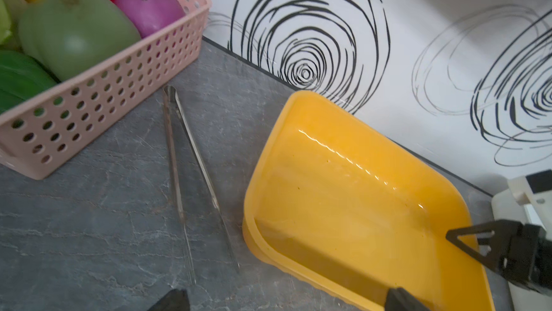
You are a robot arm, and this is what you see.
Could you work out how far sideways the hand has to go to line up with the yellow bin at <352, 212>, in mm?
right by 108 mm
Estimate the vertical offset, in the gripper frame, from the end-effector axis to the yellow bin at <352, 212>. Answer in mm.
down by 114 mm
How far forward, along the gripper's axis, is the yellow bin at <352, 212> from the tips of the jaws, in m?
0.218 m
